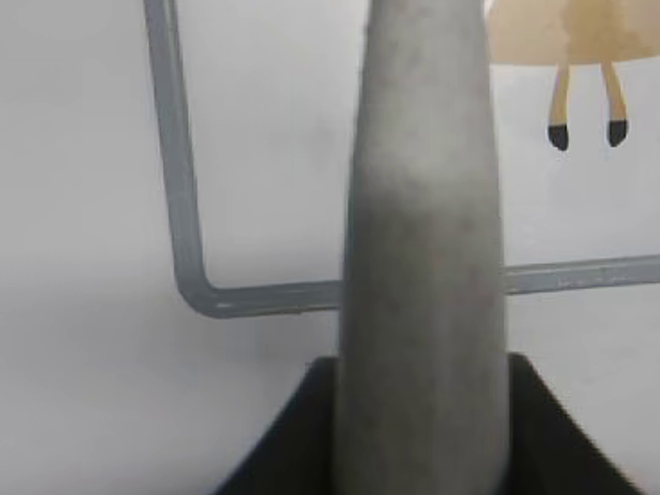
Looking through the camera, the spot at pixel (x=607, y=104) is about 22.7 cm away.
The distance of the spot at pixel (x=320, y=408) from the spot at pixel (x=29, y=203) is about 17.0 cm.
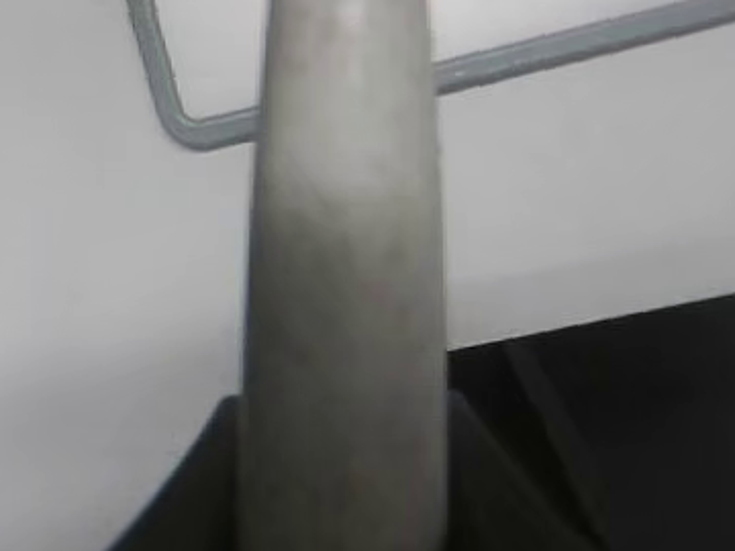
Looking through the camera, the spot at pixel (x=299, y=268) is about 7.8 cm away.
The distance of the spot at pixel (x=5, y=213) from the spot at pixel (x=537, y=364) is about 17.3 cm.
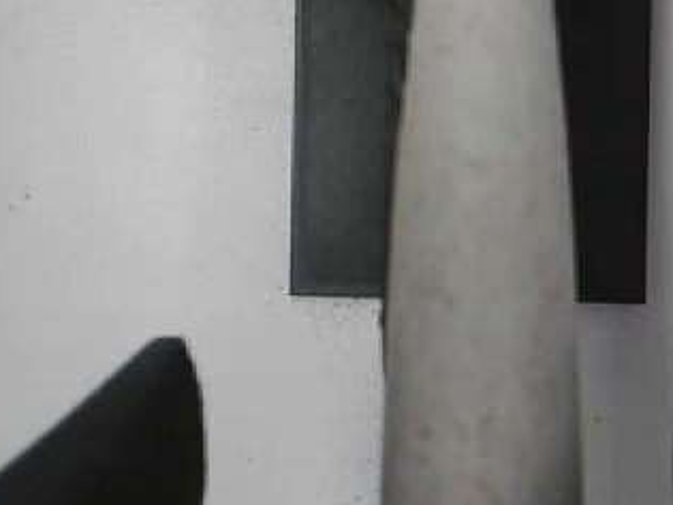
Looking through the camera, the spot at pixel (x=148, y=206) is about 23.9 cm away.
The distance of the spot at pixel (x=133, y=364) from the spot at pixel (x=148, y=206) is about 13.1 cm.
